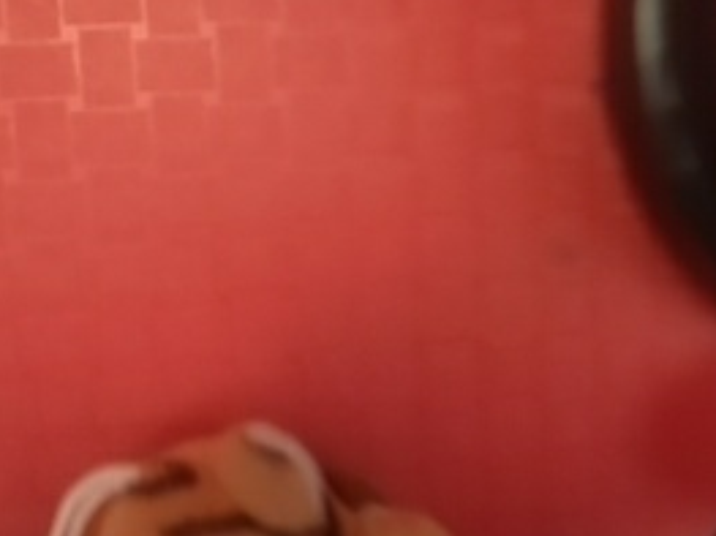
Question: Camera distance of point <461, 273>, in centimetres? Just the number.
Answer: 11.7

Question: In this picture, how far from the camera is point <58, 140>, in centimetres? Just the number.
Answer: 11.0

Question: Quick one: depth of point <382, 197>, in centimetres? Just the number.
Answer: 11.5

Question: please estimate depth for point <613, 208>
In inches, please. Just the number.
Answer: 4.7

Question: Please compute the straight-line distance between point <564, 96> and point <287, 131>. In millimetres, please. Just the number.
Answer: 36

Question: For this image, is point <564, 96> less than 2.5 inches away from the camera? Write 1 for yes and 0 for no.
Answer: 0

